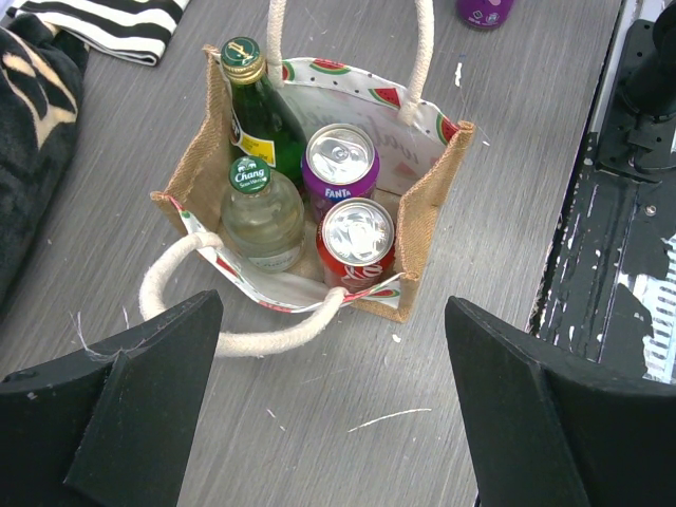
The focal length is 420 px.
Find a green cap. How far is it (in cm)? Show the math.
Location: (249, 171)
Opposite edges: (229, 175), (270, 175)
Span in pixels = 270 - 229 = 41 px
Physical span ~ 2.6 cm
Distance = focal length * physical span / span in pixels = 420 * 2.6 / 41 = 26.6 cm
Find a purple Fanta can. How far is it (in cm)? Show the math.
Location: (341, 161)
Opposite edges: (304, 181), (375, 150)
Span in pixels = sqrt((375 - 304)**2 + (181 - 150)**2) = 77 px
Physical span ~ 6.1 cm
Distance = focal length * physical span / span in pixels = 420 * 6.1 / 77 = 33.3 cm
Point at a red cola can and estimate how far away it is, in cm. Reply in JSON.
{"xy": [355, 232], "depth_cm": 30.8}
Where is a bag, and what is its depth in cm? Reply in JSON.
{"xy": [327, 92], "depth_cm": 33.6}
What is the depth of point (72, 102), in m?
0.431
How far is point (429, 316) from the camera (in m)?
0.407
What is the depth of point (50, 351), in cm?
40.6
